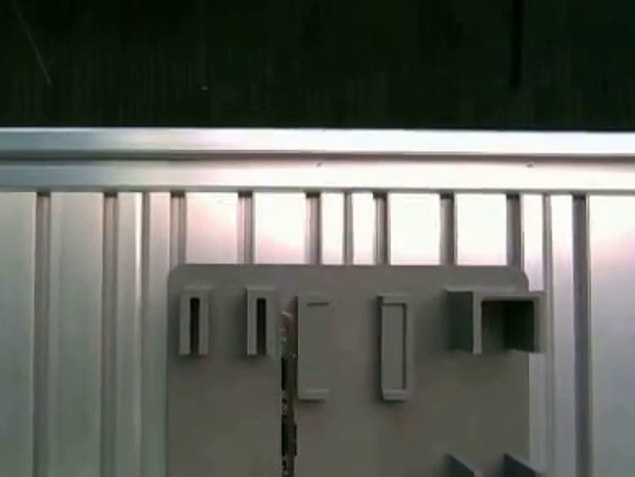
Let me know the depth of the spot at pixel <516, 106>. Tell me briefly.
The spot at pixel <516, 106> has a depth from the camera of 125.3 centimetres.
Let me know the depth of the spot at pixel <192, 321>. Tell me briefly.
The spot at pixel <192, 321> has a depth from the camera of 35.1 centimetres.
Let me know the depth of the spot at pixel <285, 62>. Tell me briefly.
The spot at pixel <285, 62> has a depth from the camera of 120.7 centimetres.
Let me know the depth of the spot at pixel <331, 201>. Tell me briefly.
The spot at pixel <331, 201> has a depth from the camera of 38.5 centimetres.
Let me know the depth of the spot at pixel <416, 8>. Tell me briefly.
The spot at pixel <416, 8> has a depth from the camera of 124.7 centimetres.
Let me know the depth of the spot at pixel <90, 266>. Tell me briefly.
The spot at pixel <90, 266> has a depth from the camera of 36.4 centimetres.
